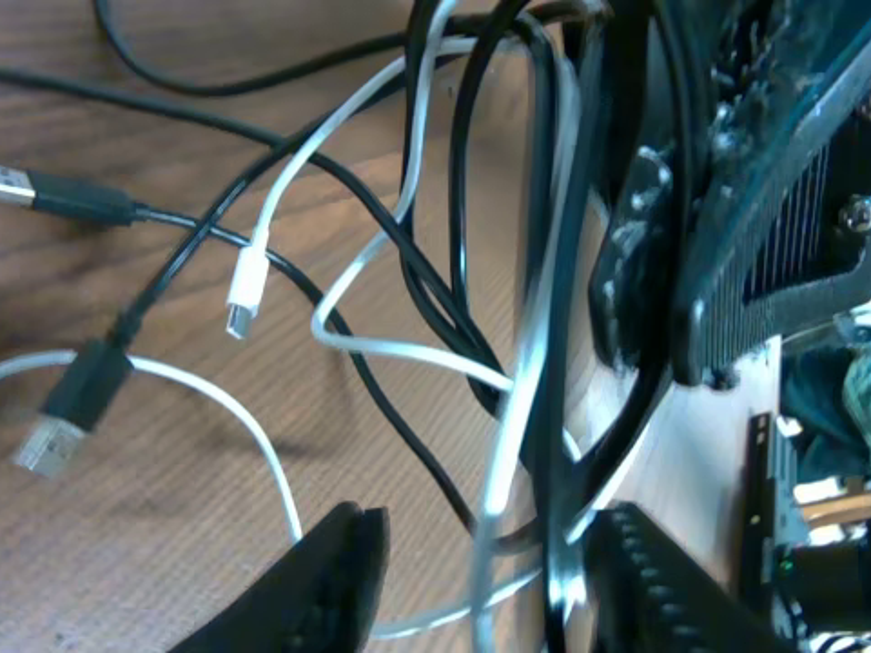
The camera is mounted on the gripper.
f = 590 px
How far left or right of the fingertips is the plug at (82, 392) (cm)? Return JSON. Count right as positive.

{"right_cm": -10.8}

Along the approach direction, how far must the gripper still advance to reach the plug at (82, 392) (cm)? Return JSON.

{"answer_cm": 6.2}

